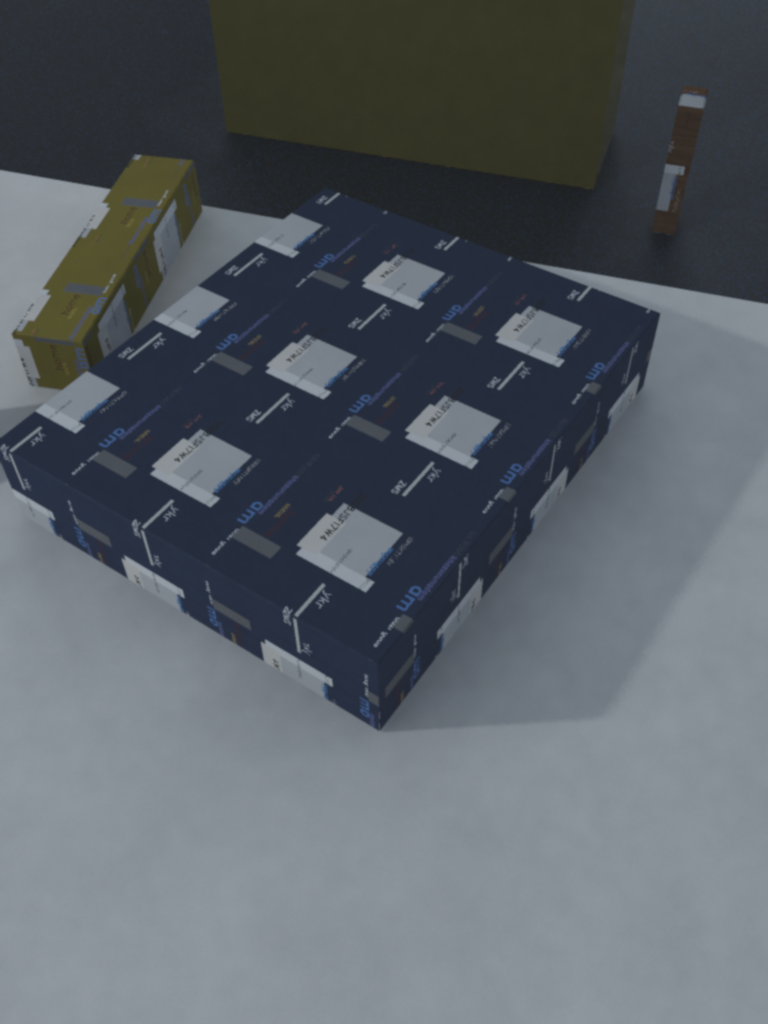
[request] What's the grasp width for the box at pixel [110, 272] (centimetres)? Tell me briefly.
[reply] The physical width of the box at pixel [110, 272] comes out to 5.7 cm.
